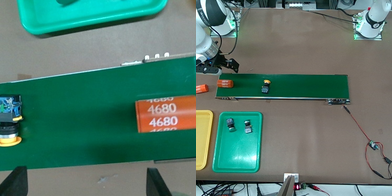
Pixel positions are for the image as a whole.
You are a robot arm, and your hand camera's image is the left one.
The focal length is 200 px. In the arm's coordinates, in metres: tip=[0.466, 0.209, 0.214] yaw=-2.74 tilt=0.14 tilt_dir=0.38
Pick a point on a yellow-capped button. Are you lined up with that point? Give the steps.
Yellow-capped button: pixel (6, 119)
Spot straight below the gripper: (107, 126)
Gap right in the image ≈ -0.154 m
Gap up in the image ≈ 0.014 m
Image right, in the arm's axes = (cos(yaw), sin(yaw)) = (cos(-2.74), sin(-2.74)) = (-0.920, -0.391)
Image up, in the arm's axes = (-sin(yaw), cos(yaw)) = (0.391, -0.920)
Move = gap right × image right + gap up × image up = -0.154 × (-0.920, -0.391) + 0.014 × (0.391, -0.920) = (0.147, 0.047) m
Goal = tip + move = (0.466, 0.209) + (0.147, 0.047) = (0.613, 0.256) m
Length of the move = √(0.147² + 0.047²) = 0.154 m
Lined up (within 0.02 m)? 0.154 ≥ 0.02, so no
